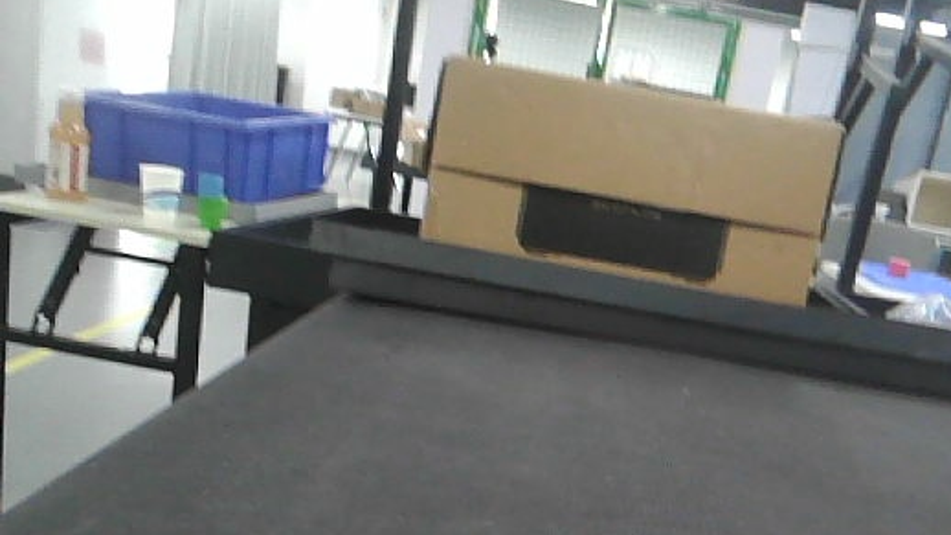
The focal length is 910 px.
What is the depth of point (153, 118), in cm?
163.5
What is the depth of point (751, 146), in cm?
104.6
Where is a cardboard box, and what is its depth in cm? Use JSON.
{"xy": [581, 173], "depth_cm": 105.6}
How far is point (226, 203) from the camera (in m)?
1.566
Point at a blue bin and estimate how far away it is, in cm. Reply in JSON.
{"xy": [267, 147], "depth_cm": 171.4}
